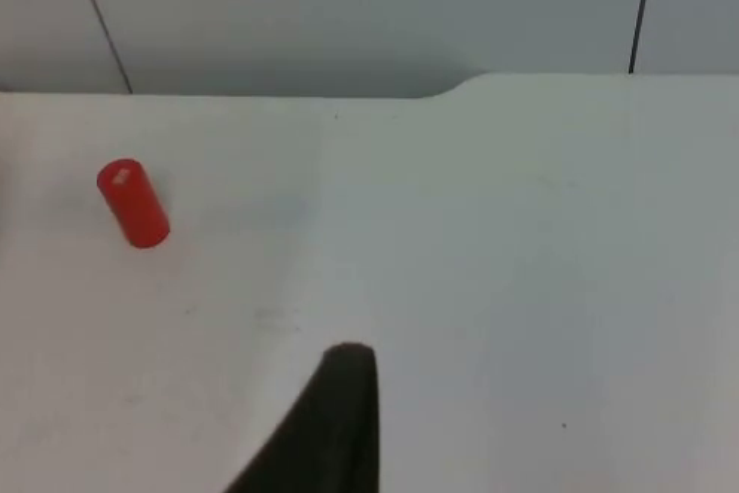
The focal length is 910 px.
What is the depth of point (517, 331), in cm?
55.0
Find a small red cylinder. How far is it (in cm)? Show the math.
Location: (125, 188)
Edges: (113, 213), (154, 193)
Span in the image = √((154 − 113)² + (213 − 193)²) = 46 px
Actual span ≈ 2.8 cm
Distance from the camera = focal length × actual span / span in the image = 910 × 2.8 / 46 = 55.4 cm
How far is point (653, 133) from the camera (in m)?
0.66
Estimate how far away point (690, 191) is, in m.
0.62
